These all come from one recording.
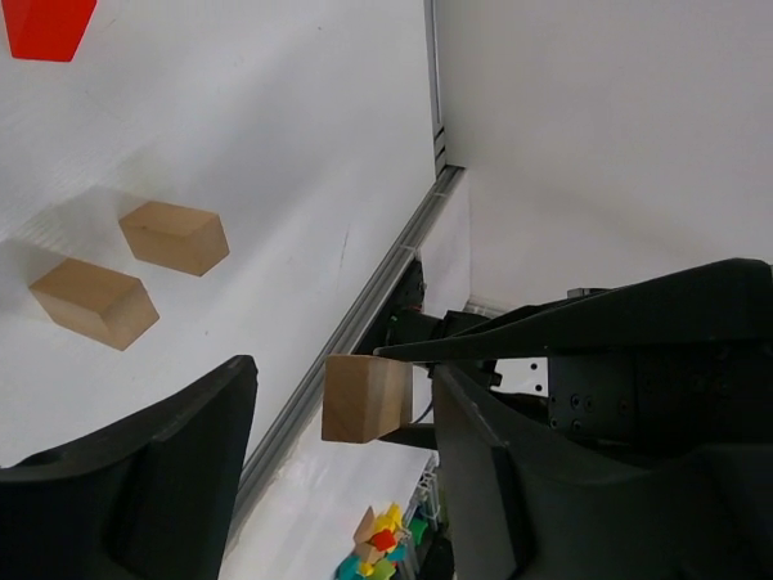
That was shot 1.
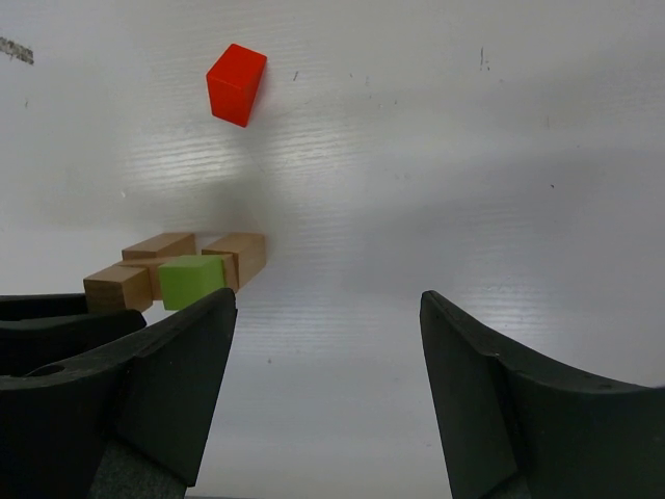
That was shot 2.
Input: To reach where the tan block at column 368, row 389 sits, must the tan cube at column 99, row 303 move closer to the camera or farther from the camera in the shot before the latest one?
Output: closer
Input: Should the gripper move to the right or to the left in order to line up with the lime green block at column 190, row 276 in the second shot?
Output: left
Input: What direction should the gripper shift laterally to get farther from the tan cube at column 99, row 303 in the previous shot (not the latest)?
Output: right
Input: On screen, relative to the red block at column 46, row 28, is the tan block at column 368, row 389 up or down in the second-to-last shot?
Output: down
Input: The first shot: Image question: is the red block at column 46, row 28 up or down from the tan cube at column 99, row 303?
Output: up
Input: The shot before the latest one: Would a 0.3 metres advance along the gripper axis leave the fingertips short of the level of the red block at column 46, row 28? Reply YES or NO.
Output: NO
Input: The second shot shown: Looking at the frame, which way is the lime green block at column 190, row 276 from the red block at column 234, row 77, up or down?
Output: down
